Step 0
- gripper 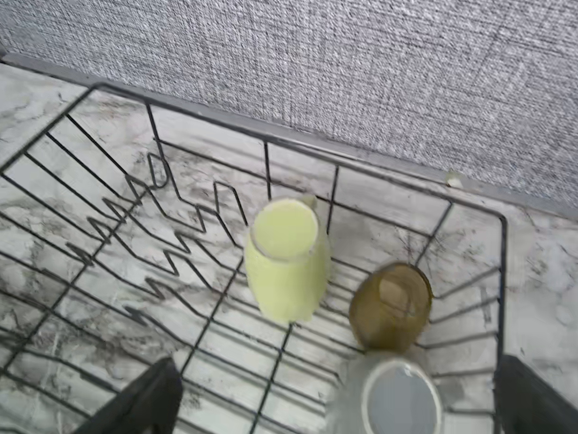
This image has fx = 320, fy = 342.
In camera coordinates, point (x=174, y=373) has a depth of 102 mm.
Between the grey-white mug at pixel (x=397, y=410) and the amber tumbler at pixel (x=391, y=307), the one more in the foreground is the grey-white mug.
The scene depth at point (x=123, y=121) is 513 mm.
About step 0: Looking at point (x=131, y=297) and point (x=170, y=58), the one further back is point (x=170, y=58).
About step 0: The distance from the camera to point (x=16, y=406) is 338 mm.
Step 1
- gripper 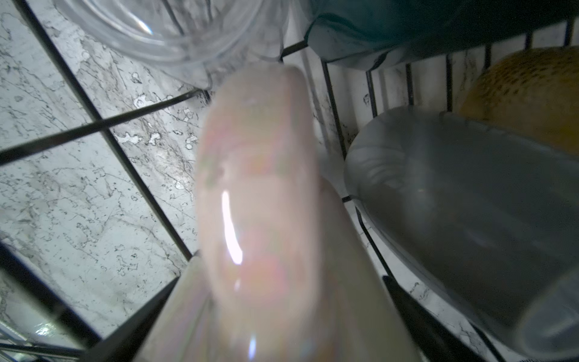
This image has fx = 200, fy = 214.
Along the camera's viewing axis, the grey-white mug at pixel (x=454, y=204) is 73 mm out.
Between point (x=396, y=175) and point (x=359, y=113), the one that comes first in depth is point (x=396, y=175).
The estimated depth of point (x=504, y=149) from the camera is 76 mm.
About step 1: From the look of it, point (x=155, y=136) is 158 mm from the camera.
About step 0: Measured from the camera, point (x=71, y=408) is 333 mm away.
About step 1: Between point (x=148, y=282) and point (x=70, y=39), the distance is 204 mm.
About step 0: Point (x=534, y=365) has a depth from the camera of 314 mm.
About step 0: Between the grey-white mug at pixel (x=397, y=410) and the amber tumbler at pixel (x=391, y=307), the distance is 71 mm.
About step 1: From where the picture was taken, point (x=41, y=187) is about 167 mm away.
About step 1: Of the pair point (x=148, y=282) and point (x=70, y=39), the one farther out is point (x=148, y=282).
